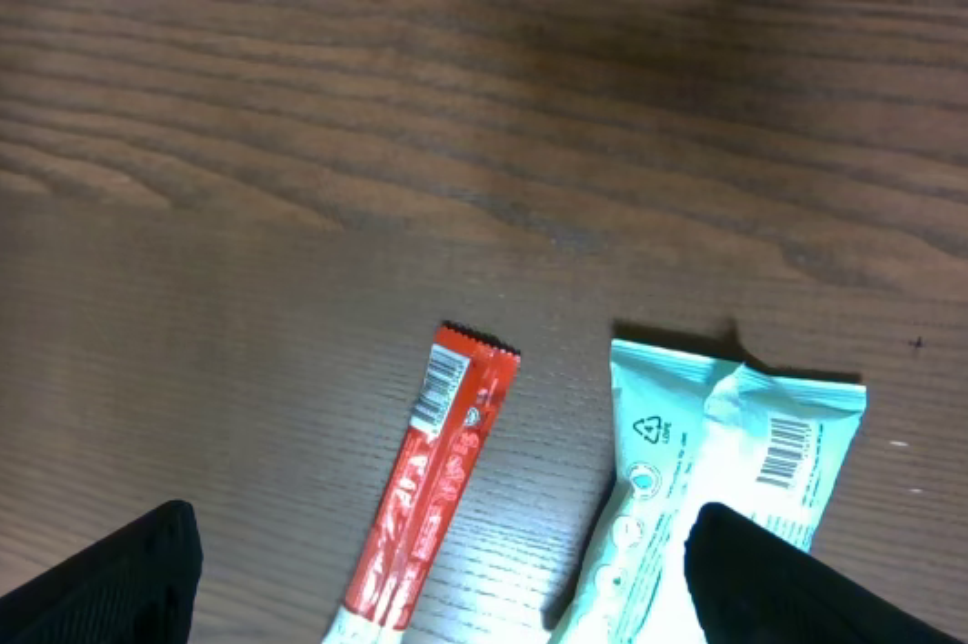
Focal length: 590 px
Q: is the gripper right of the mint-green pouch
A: No.
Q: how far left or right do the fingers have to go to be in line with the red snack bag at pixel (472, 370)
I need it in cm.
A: Right by 1.4 centimeters.
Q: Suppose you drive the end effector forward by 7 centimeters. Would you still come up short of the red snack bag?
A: Yes.
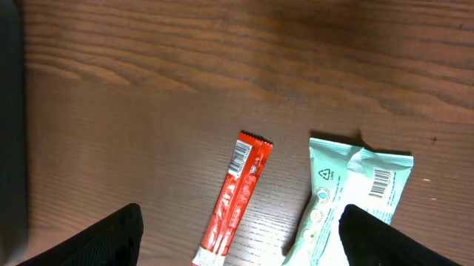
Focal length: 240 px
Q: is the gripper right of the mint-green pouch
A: No.
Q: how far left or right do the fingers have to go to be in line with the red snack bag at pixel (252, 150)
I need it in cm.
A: Right by 1.4 centimeters.
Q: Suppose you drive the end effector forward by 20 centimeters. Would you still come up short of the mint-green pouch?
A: No.
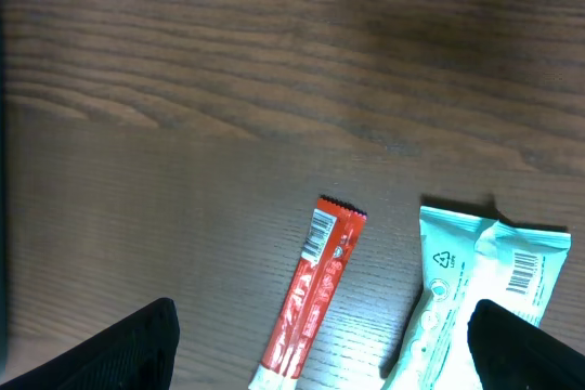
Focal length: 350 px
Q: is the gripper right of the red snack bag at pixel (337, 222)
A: No.
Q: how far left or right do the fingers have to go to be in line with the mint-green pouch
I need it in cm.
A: Right by 9.8 centimeters.
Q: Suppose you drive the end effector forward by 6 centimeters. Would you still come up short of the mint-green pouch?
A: Yes.
